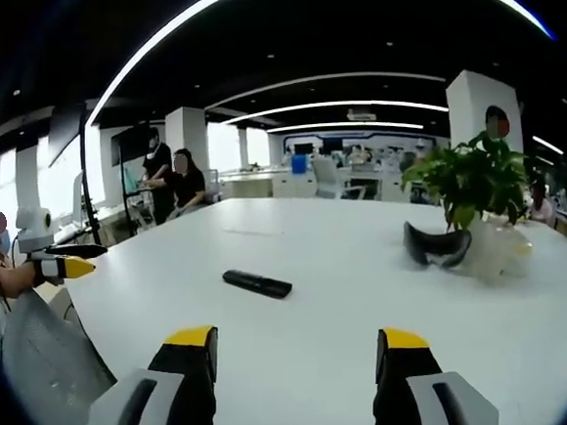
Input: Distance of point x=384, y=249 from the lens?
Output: about 48.0 cm
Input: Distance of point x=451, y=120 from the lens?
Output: about 224.8 cm
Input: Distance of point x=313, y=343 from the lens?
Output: about 23.2 cm
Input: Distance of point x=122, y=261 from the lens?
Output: about 50.9 cm
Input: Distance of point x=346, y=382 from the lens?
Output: about 16.4 cm
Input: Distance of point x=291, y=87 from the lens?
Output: about 352.2 cm
